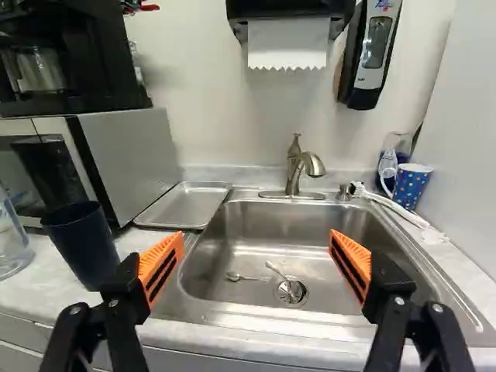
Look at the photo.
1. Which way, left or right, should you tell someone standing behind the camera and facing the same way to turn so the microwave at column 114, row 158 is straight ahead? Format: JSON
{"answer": "left"}
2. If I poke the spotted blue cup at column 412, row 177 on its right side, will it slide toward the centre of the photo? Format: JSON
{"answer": "yes"}
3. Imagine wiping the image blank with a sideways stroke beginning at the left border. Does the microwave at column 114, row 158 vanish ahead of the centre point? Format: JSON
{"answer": "yes"}
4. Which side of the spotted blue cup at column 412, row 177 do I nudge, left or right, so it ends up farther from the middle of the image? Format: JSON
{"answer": "left"}
